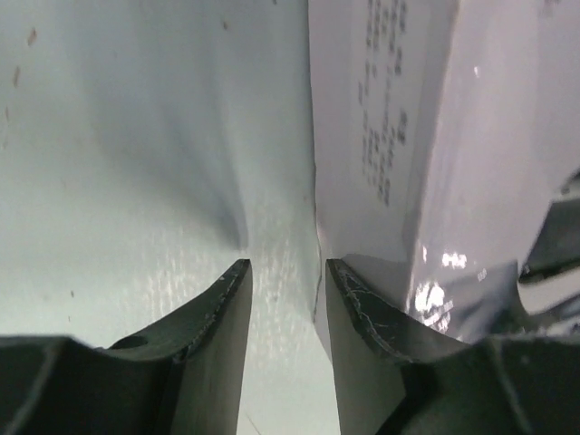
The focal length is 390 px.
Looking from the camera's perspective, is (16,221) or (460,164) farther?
(16,221)

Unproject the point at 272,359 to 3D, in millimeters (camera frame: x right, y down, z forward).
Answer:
(-9, 76, 207)

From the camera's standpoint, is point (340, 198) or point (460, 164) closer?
point (460, 164)

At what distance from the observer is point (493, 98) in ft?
0.242

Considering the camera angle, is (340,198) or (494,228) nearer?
(494,228)

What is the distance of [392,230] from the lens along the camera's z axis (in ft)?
0.324

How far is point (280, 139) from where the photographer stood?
0.132 metres

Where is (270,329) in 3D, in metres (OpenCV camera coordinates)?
(-0.010, 0.055, 0.192)

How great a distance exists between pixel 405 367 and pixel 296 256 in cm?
12.0

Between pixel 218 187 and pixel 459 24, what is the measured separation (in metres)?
0.091

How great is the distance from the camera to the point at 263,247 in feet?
0.520

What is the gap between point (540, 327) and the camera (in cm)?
13.4

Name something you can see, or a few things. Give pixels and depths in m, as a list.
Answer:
- box wall (367,136): 0.098 m

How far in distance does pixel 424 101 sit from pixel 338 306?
0.061m

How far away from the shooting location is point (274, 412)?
24.4cm

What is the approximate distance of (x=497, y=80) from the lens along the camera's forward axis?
7.2cm

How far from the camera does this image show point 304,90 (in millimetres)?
124

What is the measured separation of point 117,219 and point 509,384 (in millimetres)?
126
